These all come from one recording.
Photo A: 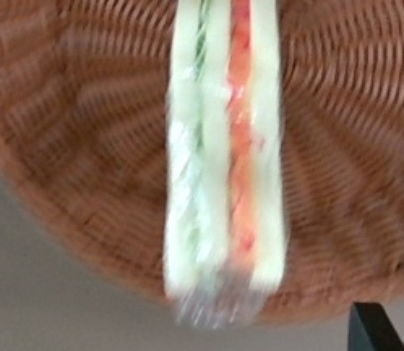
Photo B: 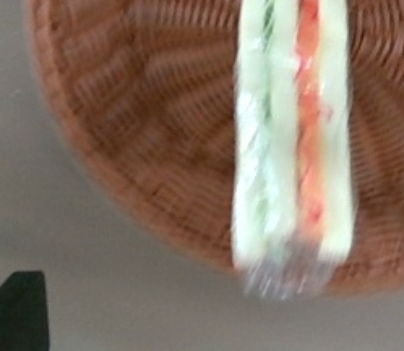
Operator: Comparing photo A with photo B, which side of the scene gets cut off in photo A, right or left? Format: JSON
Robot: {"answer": "left"}
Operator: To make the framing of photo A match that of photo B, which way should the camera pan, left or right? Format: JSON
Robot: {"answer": "left"}
